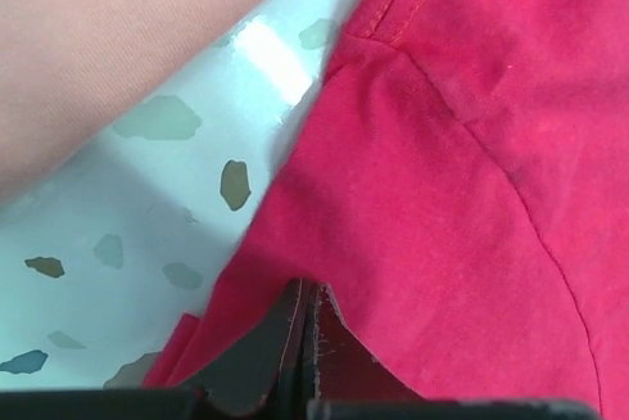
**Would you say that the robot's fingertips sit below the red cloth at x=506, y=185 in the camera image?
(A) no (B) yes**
(B) yes

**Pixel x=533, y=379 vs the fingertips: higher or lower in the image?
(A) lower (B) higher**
(A) lower

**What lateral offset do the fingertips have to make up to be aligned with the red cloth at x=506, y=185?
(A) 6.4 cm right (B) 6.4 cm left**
(A) 6.4 cm right

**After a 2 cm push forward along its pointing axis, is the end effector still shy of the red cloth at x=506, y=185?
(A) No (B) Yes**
(B) Yes

